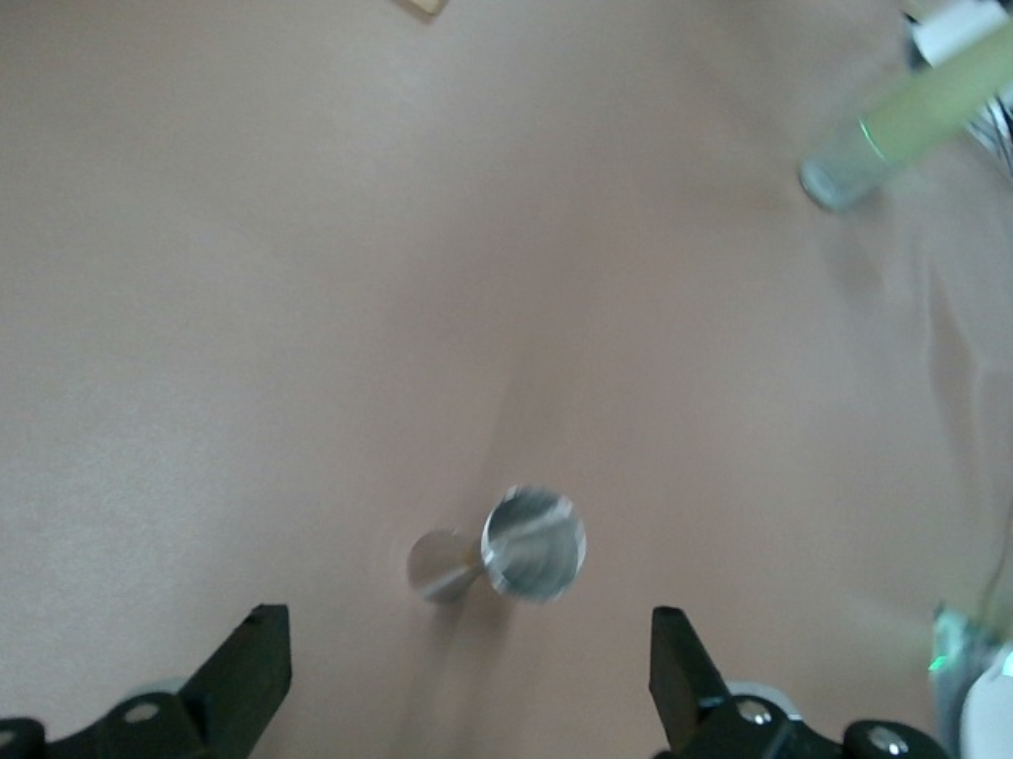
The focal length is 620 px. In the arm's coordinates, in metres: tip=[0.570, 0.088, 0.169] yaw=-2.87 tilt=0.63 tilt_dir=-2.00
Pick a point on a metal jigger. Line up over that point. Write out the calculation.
Metal jigger: at (529, 552)
Spot straight below the gripper: (344, 623)
Gap right in the image ≈ 0.066 m
Gap up in the image ≈ 0.031 m
Image right, in the arm's axes = (cos(yaw), sin(yaw)) = (cos(-2.87), sin(-2.87)) = (-0.963, -0.268)
Image up, in the arm's axes = (-sin(yaw), cos(yaw)) = (0.268, -0.963)
Move = gap right × image right + gap up × image up = 0.066 × (-0.963, -0.268) + 0.031 × (0.268, -0.963) = (-0.055, -0.048) m
New position = tip + move = (0.570, 0.088) + (-0.055, -0.048) = (0.515, 0.040) m
Length of the move = √((-0.055)² + (-0.048)²) = 0.073 m
Already lined up (within 0.02 m)? 0.073 ≥ 0.02, so no
